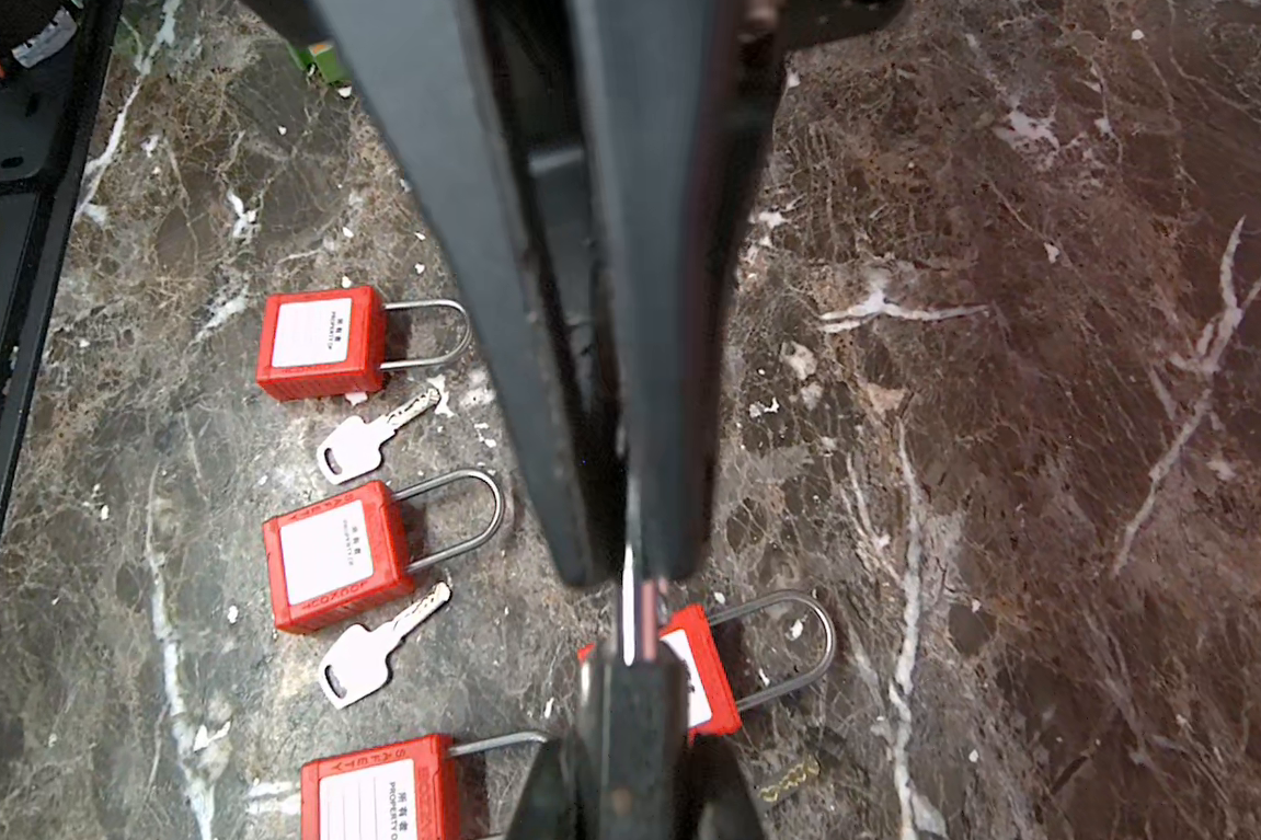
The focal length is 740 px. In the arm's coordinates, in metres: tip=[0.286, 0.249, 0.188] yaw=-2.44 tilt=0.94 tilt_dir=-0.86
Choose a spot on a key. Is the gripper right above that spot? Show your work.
Key: at (639, 622)
Going straight down, the gripper lands at: (626, 764)
Error right in the picture: about 0.002 m
Error up in the picture: about 0.014 m
Picture right, in the arm's axes = (cos(yaw), sin(yaw)) = (cos(-2.44), sin(-2.44)) = (-0.764, -0.645)
Picture up, in the arm's axes = (-sin(yaw), cos(yaw)) = (0.645, -0.764)
Move = error right * picture right + error up * picture up = 0.002 * (-0.764, -0.645) + 0.014 * (0.645, -0.764) = (0.008, -0.012) m
Goal = tip + move = (0.286, 0.249) + (0.008, -0.012) = (0.294, 0.237) m
Length of the move = sqrt(0.008^2 + (-0.012)^2) = 0.014 m
Lined up (within 0.02 m)? 0.014 < 0.02, so yes
